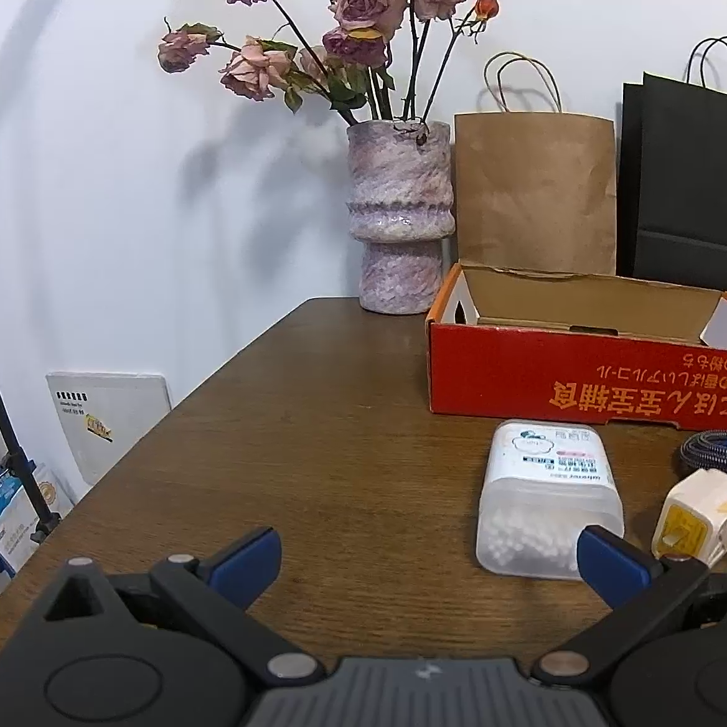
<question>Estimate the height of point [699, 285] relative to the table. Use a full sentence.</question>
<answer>Point [699, 285] is 66 millimetres above the table.</answer>
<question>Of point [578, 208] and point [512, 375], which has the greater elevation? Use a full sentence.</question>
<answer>The one that's higher is point [578, 208].</answer>
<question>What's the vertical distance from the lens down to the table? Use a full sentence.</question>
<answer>The lens's height over the table is 166 millimetres.</answer>
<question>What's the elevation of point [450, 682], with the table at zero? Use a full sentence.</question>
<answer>Relative to the table, the height of point [450, 682] is 107 millimetres.</answer>
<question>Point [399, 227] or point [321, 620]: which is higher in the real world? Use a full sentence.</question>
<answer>The one that's higher is point [399, 227].</answer>
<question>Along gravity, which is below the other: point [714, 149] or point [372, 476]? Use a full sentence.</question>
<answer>The one that's lower is point [372, 476].</answer>
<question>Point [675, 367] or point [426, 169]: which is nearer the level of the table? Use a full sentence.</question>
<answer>The one that's lower is point [675, 367].</answer>
